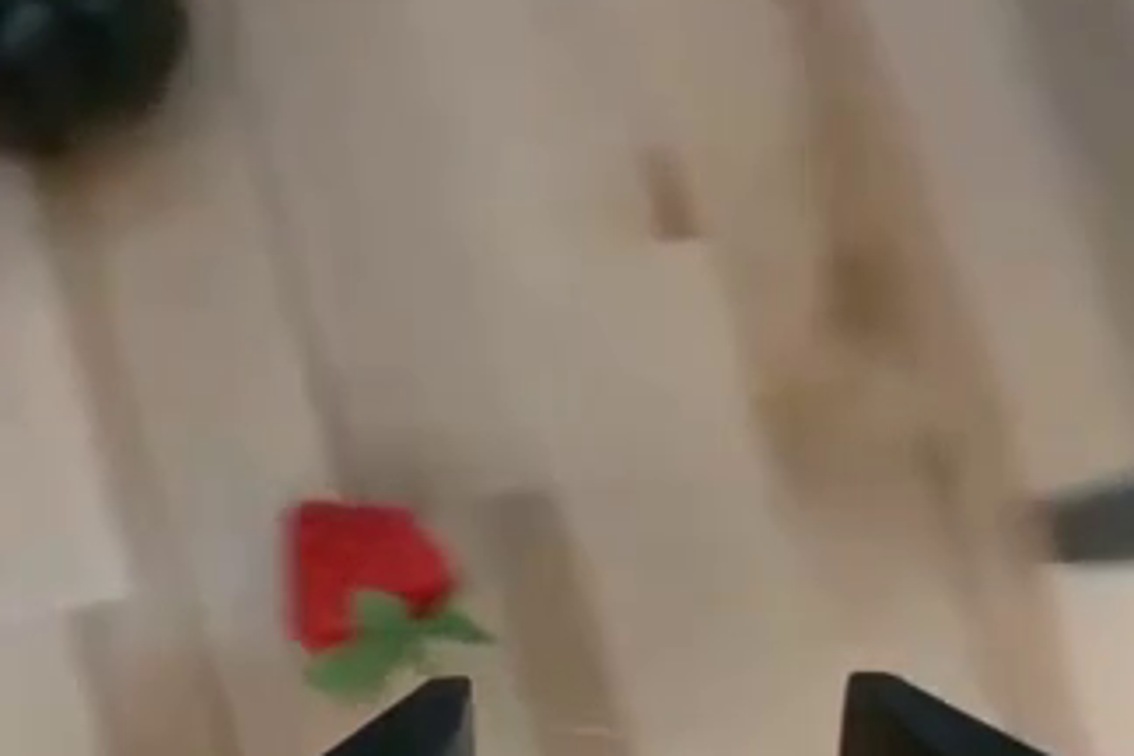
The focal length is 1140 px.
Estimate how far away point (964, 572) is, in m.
0.251
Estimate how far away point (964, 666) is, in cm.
25.0
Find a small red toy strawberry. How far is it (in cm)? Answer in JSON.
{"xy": [376, 614], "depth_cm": 19.9}
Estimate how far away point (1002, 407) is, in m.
0.256
